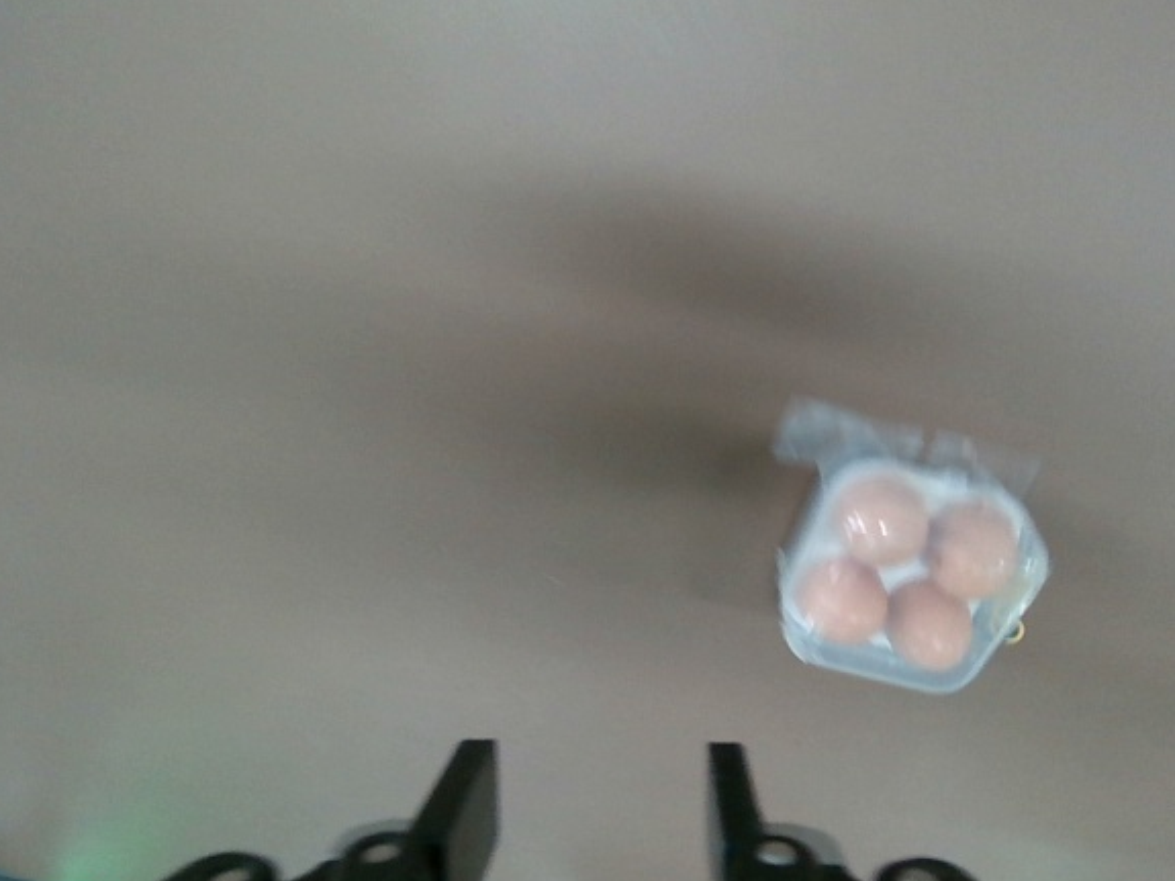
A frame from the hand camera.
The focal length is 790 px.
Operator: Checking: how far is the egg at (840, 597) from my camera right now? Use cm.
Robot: 37.9
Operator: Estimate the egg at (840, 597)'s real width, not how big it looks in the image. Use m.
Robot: 0.045
